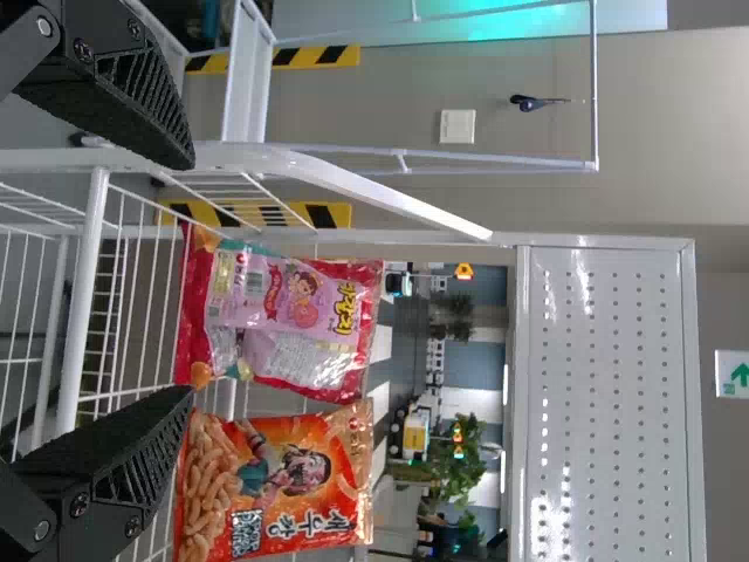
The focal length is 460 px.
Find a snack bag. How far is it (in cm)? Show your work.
Location: (269, 485)
Endpoints: (176, 488), (368, 477)
Size in the image = sqrt((368 - 176)^2 + (488 - 477)^2) = 192 px
True size ≈ 20.4 cm
Distance from the camera = focal length * true size / size in the image = 460 * 20.4 / 192 = 48.9 cm
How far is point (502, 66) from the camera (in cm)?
161.3
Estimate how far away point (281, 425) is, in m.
0.502
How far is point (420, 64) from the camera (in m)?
1.675
